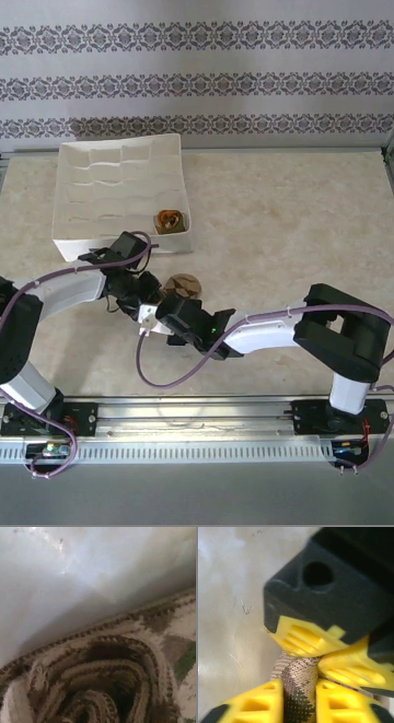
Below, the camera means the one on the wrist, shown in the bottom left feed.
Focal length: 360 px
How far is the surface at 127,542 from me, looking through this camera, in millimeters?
roughly 86 millimeters
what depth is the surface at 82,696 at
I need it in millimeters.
roughly 86 millimeters
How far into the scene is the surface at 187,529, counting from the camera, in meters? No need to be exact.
roughly 0.09 meters
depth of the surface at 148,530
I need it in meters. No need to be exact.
roughly 0.09 meters
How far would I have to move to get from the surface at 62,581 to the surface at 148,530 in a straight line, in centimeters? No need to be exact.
roughly 2 centimeters
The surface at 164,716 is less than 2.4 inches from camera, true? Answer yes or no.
no
